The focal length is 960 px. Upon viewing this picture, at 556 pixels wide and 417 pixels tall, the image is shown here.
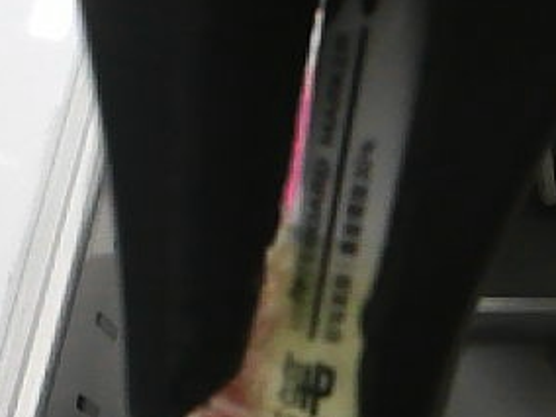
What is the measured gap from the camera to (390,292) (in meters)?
0.08

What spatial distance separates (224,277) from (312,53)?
1.9 cm

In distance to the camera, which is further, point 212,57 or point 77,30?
point 77,30

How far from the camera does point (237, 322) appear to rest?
0.08m

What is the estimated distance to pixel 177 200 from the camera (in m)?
0.07

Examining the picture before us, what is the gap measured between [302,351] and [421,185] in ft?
0.07

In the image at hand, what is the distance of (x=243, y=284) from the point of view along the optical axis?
0.268ft

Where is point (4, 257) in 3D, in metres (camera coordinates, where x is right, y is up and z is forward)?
(-0.085, -0.016, 0.305)

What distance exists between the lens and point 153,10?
67 millimetres

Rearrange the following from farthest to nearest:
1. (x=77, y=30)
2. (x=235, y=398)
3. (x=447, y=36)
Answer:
(x=77, y=30)
(x=235, y=398)
(x=447, y=36)

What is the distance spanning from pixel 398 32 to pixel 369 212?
0.01 meters

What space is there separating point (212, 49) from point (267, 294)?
26mm

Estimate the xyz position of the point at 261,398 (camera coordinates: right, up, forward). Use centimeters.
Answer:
(-0.2, -1.7, 8.8)

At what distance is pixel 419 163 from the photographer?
0.07 m

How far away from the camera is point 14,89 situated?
32.8 centimetres

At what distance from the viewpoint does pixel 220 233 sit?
0.252 ft

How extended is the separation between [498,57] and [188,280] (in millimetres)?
30

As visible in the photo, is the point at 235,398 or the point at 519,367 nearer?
the point at 235,398

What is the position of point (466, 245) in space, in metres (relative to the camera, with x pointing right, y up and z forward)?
(0.015, -0.003, 0.074)

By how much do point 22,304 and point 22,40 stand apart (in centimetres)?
9.4

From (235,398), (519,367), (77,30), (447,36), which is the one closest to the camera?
(447,36)

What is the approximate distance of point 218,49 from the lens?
0.225 ft

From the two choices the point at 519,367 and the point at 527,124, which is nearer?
the point at 527,124
